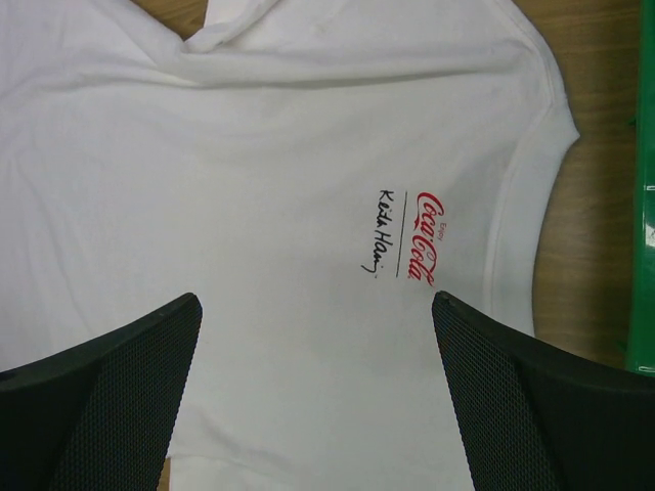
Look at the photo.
> Given the gripper's current pointing direction, how far ahead of the fingertips is the white t-shirt at column 314, row 164?
(A) 428 mm
(B) 679 mm
(C) 269 mm
(D) 169 mm
D
